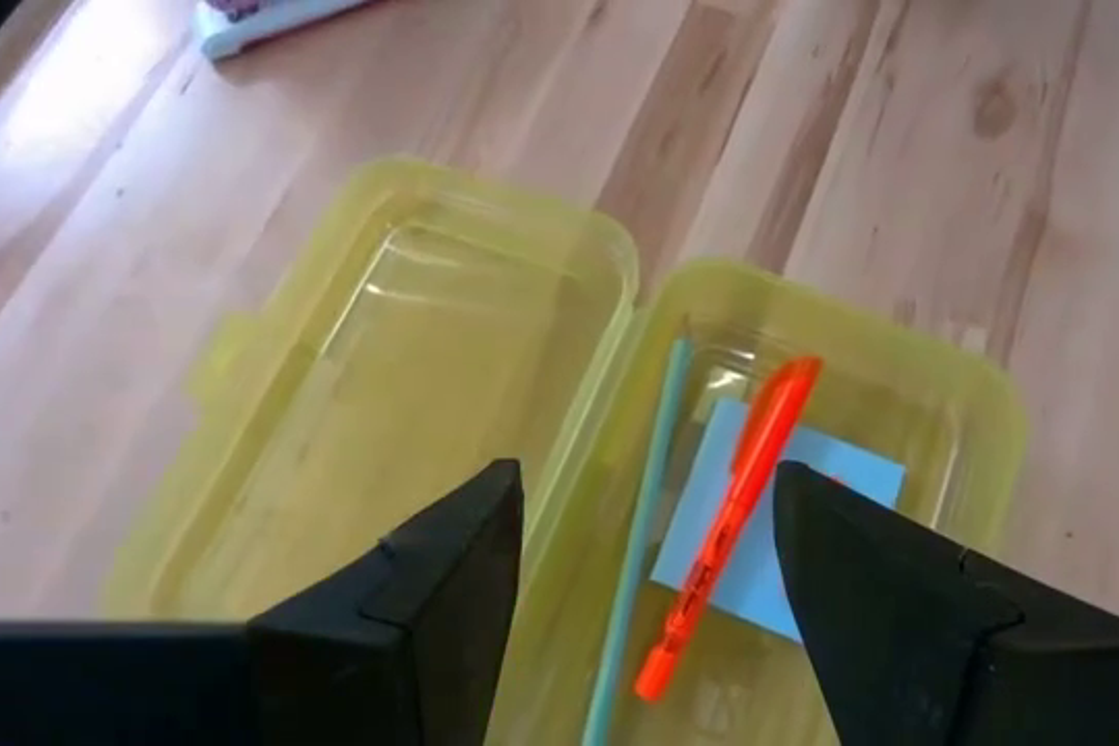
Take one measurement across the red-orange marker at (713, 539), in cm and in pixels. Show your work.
True size ≈ 14.0 cm
Opposite edges: (640, 694), (800, 360)
Apparent size = sqrt((800 - 640)^2 + (694 - 360)^2) = 370 px
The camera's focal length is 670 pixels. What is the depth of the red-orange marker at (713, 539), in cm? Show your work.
Depth = focal length * true size / apparent size = 670 * 14.0 / 370 = 25.4 cm
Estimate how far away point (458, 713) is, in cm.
7.2
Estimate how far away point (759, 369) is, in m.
0.284
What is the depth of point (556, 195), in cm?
30.9
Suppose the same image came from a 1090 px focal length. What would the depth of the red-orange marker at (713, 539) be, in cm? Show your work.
Depth = focal length * true size / apparent size = 1090 * 14.0 / 370 = 41.2 cm
